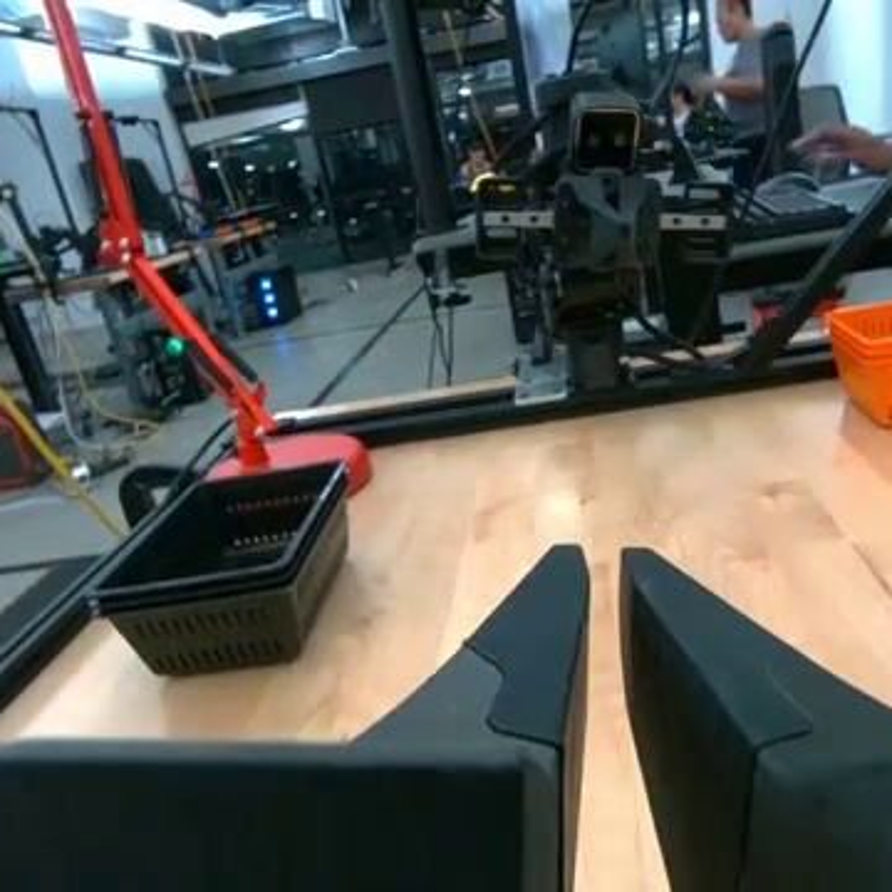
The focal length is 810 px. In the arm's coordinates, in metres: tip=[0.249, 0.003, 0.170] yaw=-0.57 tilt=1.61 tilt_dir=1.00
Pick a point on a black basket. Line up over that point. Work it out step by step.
Black basket: at (209, 593)
Spot straight below the gripper: below the picture
Gap right in the picture ≈ -0.200 m
Gap up in the picture ≈ 0.279 m
Picture right, in the arm's axes = (cos(yaw), sin(yaw)) = (cos(-0.57), sin(-0.57)) = (0.842, -0.540)
Picture up, in the arm's axes = (-sin(yaw), cos(yaw)) = (0.540, 0.842)
Move = gap right × picture right + gap up × picture up = -0.200 × (0.842, -0.540) + 0.279 × (0.540, 0.842) = (-0.018, 0.343) m
Goal = tip + move = (0.249, 0.003) + (-0.018, 0.343) = (0.231, 0.346) m
Length of the move = √((-0.018)² + 0.343²) = 0.343 m
Lined up to begin with (within 0.02 m)? 0.343 ≥ 0.02, so no
